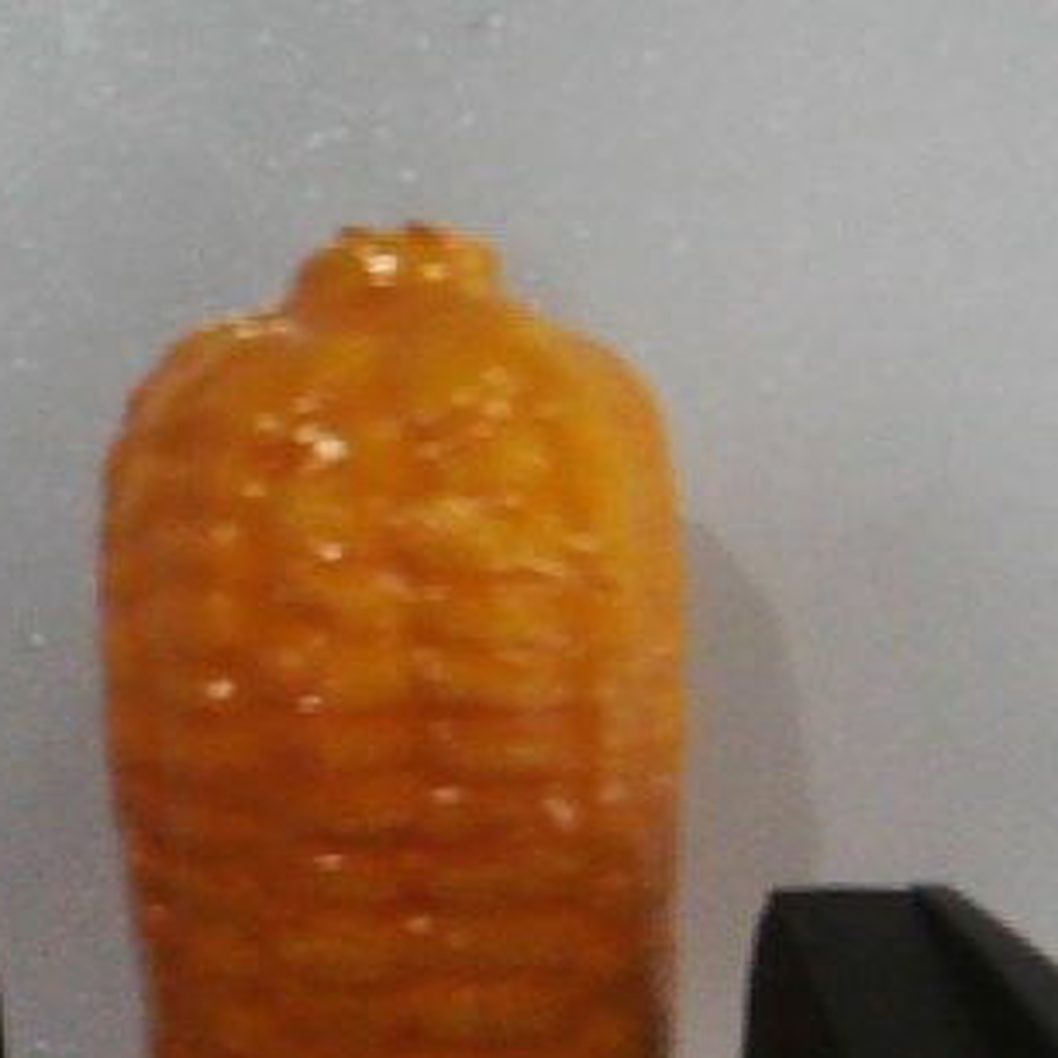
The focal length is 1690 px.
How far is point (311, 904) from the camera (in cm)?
11.2
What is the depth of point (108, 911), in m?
0.164
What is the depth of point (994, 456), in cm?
15.1
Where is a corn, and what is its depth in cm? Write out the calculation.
Location: (398, 591)
Edge pixels: (122, 828), (673, 828)
Size in the image = 673 - 122 = 551 px
Actual size ≈ 3.9 cm
Depth = focal length · actual size / size in the image = 1690 · 3.9 / 551 = 12.0 cm
